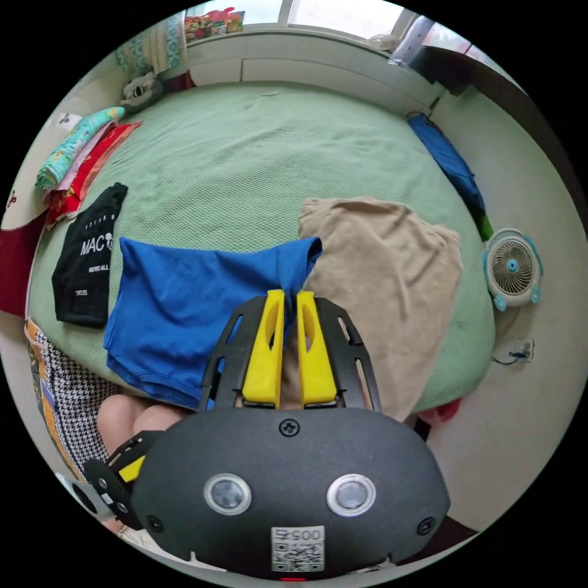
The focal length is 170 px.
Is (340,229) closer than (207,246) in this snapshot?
Yes

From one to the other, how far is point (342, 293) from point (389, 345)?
0.321ft

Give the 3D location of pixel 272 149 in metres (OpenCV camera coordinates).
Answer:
(-0.068, -0.442, 0.400)

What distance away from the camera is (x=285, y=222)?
0.352 m

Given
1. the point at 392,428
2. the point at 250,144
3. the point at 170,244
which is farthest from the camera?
the point at 250,144

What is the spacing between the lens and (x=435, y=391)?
0.342 metres

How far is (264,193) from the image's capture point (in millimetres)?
367

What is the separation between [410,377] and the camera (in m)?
0.224

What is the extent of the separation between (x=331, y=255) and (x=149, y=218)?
0.459m

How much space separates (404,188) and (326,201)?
15.66 inches

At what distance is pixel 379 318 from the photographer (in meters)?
0.208

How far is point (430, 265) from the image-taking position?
0.220 meters

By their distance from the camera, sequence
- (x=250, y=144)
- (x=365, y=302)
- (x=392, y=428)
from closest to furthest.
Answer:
1. (x=392, y=428)
2. (x=365, y=302)
3. (x=250, y=144)

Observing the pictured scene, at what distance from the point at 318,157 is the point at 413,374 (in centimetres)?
58.6

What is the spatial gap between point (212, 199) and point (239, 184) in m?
0.076

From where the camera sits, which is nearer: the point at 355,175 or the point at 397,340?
the point at 397,340

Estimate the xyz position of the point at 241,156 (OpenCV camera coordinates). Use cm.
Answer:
(-15.4, -40.7, 38.3)

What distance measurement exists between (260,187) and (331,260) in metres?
0.297

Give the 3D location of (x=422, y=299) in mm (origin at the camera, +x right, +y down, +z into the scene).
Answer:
(195, 4, 221)

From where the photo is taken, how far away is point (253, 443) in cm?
4.0

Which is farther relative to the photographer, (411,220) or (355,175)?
(355,175)

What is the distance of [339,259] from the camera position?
8.82 inches

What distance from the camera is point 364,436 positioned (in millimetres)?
41
